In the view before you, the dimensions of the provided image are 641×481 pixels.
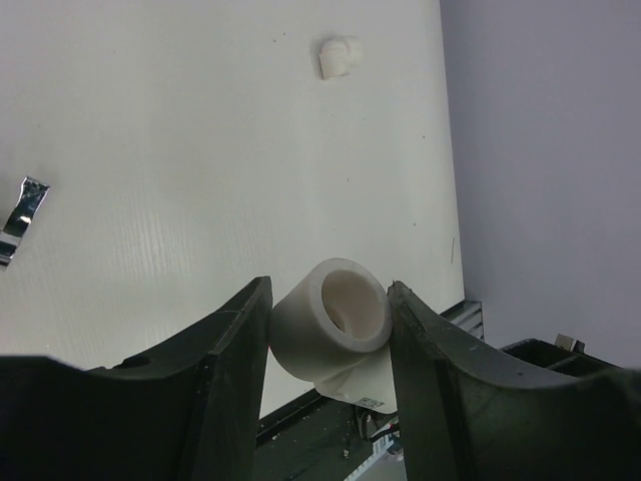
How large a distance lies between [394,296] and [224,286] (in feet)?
0.992

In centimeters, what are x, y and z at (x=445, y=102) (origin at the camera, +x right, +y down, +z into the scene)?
(22.0, -25.5, 71.8)

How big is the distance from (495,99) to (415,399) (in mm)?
743

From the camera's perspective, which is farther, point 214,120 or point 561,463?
point 214,120

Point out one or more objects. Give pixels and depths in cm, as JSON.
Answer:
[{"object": "white plastic elbow fitting", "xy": [332, 331], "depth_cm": 11.7}]

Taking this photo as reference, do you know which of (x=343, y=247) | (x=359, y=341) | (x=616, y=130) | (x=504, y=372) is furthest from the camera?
(x=616, y=130)

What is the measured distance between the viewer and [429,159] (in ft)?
2.228

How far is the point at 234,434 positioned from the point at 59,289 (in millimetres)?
278

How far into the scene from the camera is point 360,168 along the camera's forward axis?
0.551 meters

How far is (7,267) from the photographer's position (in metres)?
0.267

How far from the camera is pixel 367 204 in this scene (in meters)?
0.561

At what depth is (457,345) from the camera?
0.086 metres

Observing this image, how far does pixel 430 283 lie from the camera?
2.230ft

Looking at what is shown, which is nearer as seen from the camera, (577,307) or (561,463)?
(561,463)

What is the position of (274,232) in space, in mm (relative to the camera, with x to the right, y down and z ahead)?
(-58, -9, 446)

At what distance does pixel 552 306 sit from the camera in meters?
0.709

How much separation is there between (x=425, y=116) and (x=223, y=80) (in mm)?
387

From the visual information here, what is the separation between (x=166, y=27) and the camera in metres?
0.359
